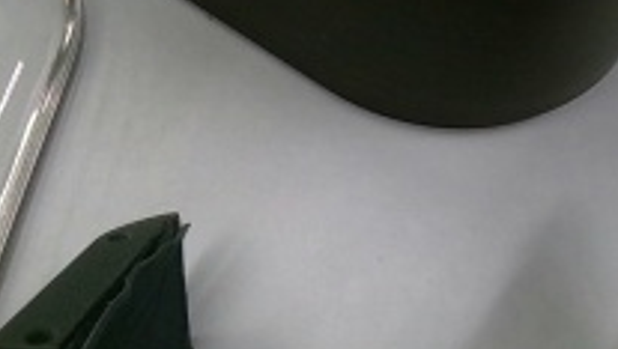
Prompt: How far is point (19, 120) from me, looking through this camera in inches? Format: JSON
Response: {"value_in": 4.8}

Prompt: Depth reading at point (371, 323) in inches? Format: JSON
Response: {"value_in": 4.2}

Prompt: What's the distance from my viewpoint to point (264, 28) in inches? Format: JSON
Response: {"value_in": 4.8}

